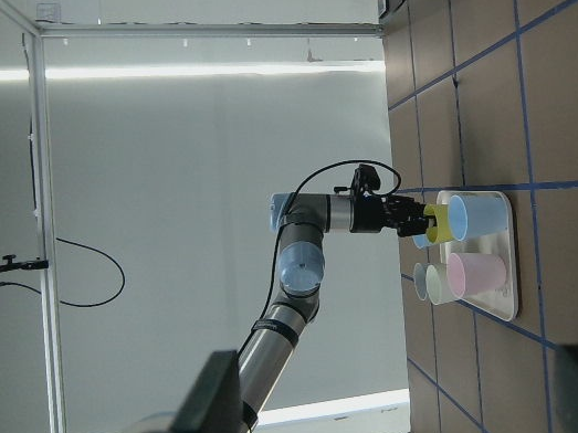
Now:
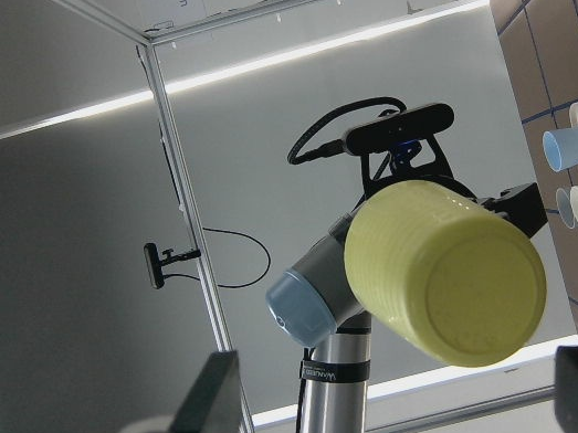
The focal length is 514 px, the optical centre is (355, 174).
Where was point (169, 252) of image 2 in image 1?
[11, 258]
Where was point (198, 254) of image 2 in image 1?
[45, 265]
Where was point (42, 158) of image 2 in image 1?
out of view
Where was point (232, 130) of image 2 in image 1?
[102, 134]
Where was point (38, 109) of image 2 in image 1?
out of view
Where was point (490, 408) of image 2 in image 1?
out of view
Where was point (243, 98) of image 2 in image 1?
[122, 103]
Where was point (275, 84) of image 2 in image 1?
[160, 96]
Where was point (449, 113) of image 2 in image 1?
moved
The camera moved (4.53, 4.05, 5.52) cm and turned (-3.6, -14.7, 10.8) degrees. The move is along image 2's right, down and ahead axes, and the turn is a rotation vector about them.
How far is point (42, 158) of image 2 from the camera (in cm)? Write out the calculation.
Same point in image 1: out of view, so can't triangulate
Depth ≈ 273.6 cm
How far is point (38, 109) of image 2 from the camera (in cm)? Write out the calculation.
Same point in image 1: out of view, so can't triangulate
Depth ≈ 273.7 cm
